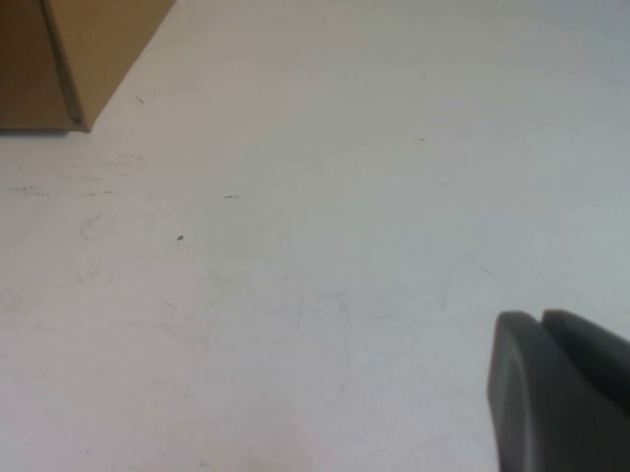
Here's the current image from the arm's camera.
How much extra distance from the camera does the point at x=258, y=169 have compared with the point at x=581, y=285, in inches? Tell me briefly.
3.6 inches, approximately.
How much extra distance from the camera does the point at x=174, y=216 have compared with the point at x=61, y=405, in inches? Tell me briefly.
4.0 inches, approximately.
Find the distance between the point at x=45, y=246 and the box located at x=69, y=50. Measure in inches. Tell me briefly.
Just about 5.3 inches.
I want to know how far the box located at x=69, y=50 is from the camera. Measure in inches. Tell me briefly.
That's 15.3 inches.
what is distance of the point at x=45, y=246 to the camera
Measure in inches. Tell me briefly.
13.5 inches.
